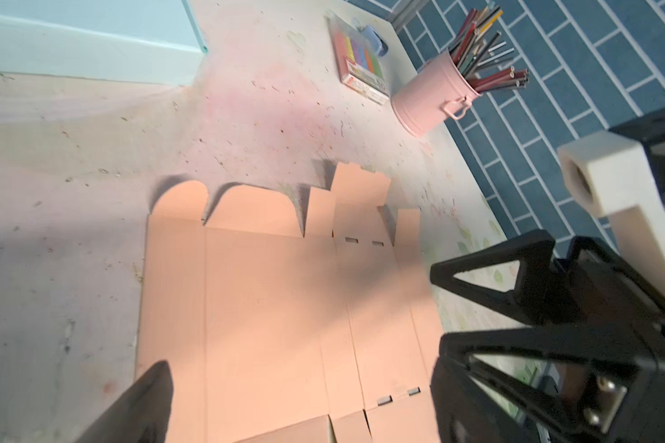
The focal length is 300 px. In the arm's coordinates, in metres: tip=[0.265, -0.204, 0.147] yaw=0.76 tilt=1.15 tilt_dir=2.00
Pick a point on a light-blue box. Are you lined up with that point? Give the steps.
Light-blue box: at (68, 4)
Spot straight below the gripper: (164, 393)
Offset right in the image: about -0.126 m
Offset up in the image: about 0.212 m
Image right, in the arm's axes = (cos(yaw), sin(yaw)) = (cos(0.76), sin(0.76)) = (0.725, 0.689)
Image up, in the arm's axes = (-sin(yaw), cos(yaw)) = (-0.689, 0.725)
Move = offset right * image right + offset up * image up = -0.126 * (0.725, 0.689) + 0.212 * (-0.689, 0.725) = (-0.237, 0.067) m
Target = tip + move = (0.265, -0.204) + (-0.237, 0.067) = (0.028, -0.137) m
Length of the move = sqrt((-0.237)^2 + 0.067^2) = 0.246 m
Lined up (within 0.02 m)? 0.246 >= 0.02, so no
